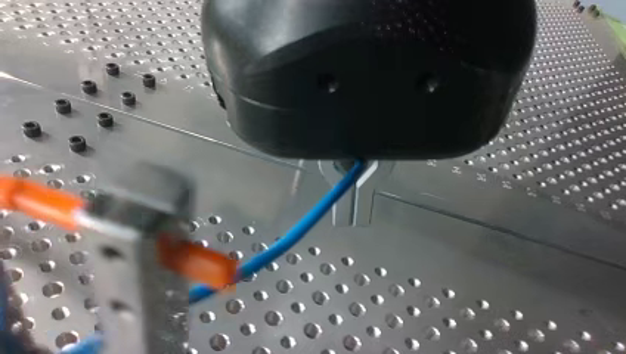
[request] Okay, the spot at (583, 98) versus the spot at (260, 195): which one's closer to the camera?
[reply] the spot at (260, 195)
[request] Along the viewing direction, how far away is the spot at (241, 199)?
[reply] 0.276 meters
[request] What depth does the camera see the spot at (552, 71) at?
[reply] 0.554 meters
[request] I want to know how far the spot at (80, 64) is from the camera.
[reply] 0.349 meters
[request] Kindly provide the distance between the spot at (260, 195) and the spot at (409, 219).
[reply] 0.099 meters
